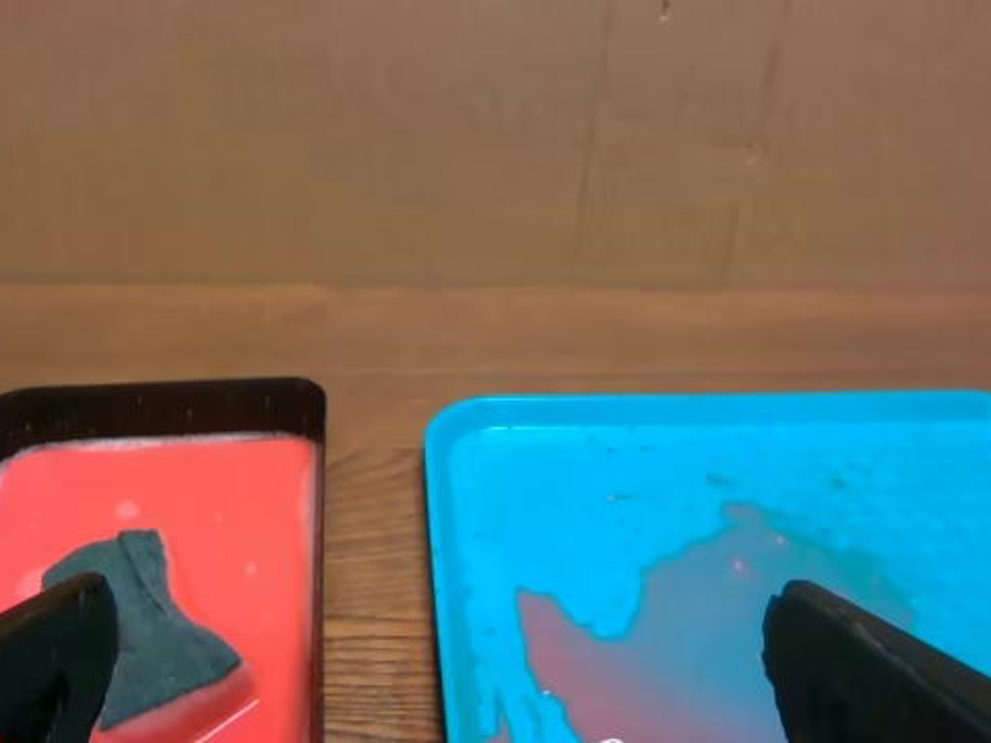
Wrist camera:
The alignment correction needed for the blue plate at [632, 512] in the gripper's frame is 10.1 centimeters to the right and 15.1 centimeters down.
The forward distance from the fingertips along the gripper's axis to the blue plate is 21.6 centimeters.
